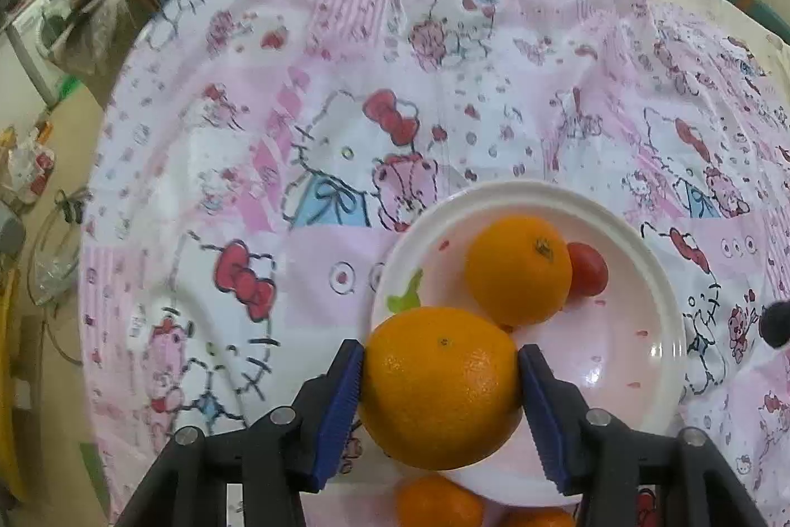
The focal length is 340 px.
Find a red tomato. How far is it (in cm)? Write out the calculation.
Pixel: (588, 268)
Edge pixels: (587, 243), (588, 298)
Apparent size = sqrt((588 - 587)^2 + (298 - 243)^2) = 55 px
True size: about 3.5 cm
Depth = focal length * true size / apparent size = 340 * 3.5 / 55 = 21.6 cm
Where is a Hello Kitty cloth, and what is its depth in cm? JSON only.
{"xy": [326, 157], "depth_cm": 21.8}
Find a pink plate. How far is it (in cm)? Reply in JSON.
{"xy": [633, 352], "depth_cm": 19.9}
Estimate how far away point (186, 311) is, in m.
0.158
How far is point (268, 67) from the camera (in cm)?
24.2
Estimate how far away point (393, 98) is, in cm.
25.0
